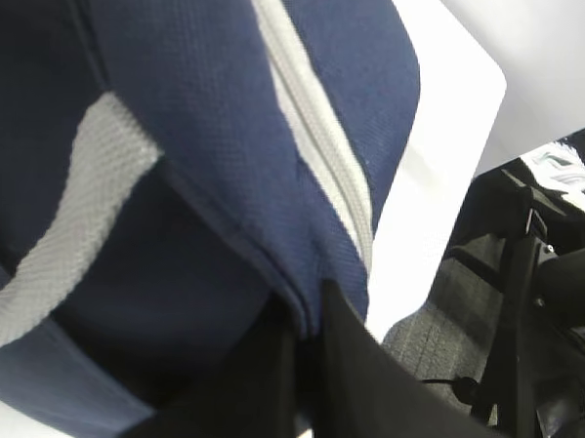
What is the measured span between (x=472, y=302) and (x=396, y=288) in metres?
0.921

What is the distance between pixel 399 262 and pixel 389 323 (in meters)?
0.052

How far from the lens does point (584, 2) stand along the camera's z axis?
0.551 metres

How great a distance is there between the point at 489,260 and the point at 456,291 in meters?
0.110

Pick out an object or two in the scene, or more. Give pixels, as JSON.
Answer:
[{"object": "zipper", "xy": [309, 120]}, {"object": "blue cloth", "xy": [182, 131]}]

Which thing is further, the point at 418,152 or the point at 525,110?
the point at 525,110

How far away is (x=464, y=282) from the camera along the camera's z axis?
4.005ft

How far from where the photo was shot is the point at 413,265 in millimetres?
399

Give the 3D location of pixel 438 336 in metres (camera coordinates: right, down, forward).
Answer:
(0.336, 0.270, 1.122)

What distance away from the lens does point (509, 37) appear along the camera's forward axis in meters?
0.597

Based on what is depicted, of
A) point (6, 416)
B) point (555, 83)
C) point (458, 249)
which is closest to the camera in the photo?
point (6, 416)

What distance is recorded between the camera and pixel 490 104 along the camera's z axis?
0.539 metres

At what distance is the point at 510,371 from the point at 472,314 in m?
0.807

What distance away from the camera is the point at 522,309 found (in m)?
0.454

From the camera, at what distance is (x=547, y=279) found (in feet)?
1.521

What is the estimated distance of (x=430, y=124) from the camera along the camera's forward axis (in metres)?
0.471

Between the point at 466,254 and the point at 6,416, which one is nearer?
the point at 6,416

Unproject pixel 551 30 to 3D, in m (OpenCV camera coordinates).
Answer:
(0.316, -0.231, 0.581)
